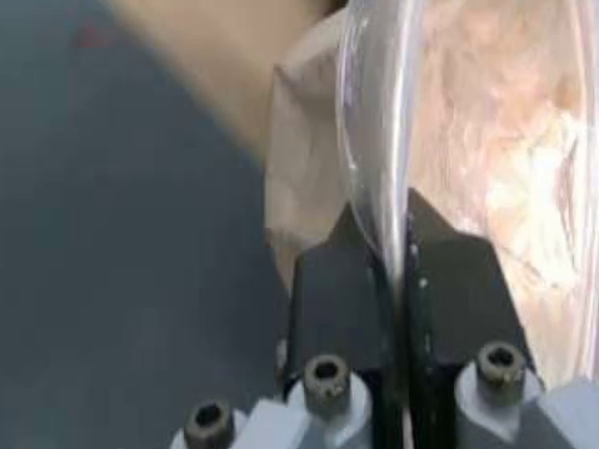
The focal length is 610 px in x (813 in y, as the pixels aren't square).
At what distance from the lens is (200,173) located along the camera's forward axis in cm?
25.7

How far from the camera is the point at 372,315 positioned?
11.3 cm

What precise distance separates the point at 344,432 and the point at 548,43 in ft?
0.43

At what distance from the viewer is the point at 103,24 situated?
0.26 metres

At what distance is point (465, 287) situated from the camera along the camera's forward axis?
11.4 centimetres

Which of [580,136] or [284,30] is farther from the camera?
[284,30]

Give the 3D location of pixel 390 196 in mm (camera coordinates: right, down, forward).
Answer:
(19, -4, 124)

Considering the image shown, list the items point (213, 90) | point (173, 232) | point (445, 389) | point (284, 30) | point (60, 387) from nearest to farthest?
point (445, 389), point (60, 387), point (173, 232), point (213, 90), point (284, 30)

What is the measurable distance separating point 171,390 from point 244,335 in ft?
0.12

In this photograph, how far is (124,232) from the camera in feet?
0.71

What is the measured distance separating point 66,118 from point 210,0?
124 millimetres

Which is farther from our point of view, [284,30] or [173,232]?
[284,30]

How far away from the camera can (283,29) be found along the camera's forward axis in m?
0.37

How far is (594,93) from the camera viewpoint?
0.19m

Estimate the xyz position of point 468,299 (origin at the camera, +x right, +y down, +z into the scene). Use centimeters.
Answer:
(3.1, 1.0, 11.2)

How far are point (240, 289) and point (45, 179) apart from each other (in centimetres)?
7.6

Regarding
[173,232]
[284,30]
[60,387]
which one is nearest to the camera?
[60,387]

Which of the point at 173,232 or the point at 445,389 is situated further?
the point at 173,232

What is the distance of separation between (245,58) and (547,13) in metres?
0.17

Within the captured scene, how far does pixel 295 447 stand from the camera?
85 millimetres

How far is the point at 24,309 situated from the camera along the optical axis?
182 millimetres

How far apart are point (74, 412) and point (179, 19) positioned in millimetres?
170

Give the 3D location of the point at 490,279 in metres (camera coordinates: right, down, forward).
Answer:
(0.037, 0.008, 0.116)
